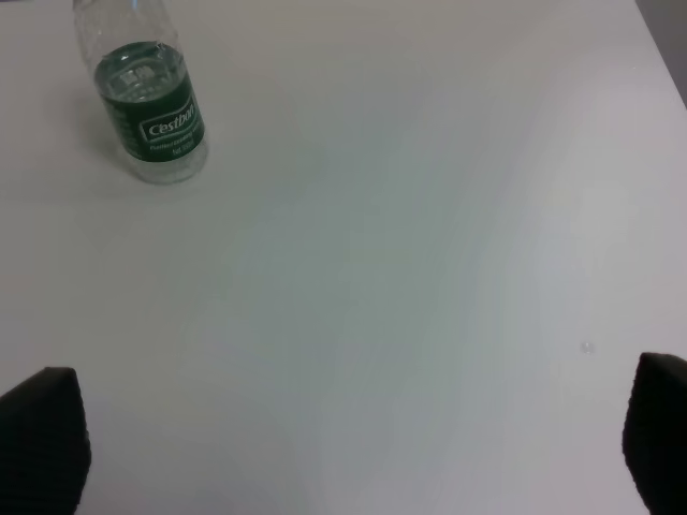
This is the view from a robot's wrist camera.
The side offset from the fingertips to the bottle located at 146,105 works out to 12 centimeters to the left.
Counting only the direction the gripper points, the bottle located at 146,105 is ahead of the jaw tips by 32 centimeters.
